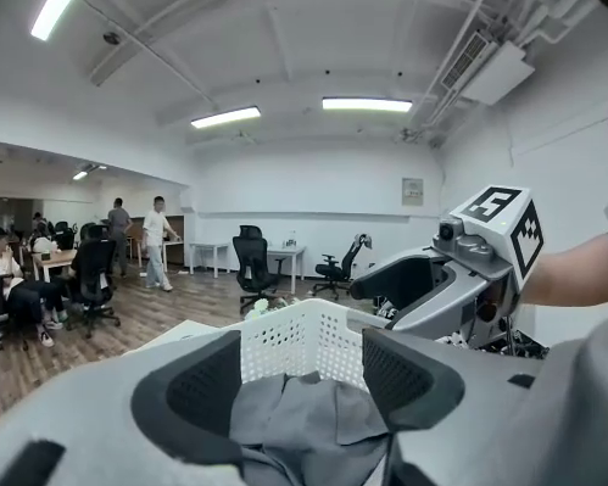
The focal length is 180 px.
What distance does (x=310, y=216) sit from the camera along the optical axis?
4.029 metres

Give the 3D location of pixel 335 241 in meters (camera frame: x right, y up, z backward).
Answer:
(0.695, 0.027, -4.000)

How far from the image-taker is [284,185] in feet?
13.152

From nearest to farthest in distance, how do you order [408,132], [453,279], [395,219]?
[453,279] → [408,132] → [395,219]

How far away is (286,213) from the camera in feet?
13.486

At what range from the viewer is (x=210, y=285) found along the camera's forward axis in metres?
3.458

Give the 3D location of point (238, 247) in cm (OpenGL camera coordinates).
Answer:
(-88.0, -6.6, -237.7)

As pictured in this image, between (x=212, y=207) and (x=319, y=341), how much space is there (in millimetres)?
4793

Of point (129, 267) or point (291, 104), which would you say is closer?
point (291, 104)

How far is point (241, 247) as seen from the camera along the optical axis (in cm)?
236.1

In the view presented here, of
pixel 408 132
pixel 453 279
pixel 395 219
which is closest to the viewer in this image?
pixel 453 279

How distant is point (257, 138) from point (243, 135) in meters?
0.454

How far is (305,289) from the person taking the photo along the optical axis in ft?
11.601

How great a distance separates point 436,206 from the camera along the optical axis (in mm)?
3515

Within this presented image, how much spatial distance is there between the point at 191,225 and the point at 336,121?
4341 millimetres

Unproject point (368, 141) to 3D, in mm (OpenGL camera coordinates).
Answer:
(1409, 2201, -3596)

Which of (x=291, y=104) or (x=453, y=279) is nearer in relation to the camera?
(x=453, y=279)

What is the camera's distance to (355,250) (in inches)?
125.13

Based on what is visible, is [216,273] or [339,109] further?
[216,273]

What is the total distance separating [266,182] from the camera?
4.068 metres

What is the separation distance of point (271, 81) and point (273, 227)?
2912mm

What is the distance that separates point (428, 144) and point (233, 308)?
503.1 centimetres

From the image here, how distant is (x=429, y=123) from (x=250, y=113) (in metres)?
3.164
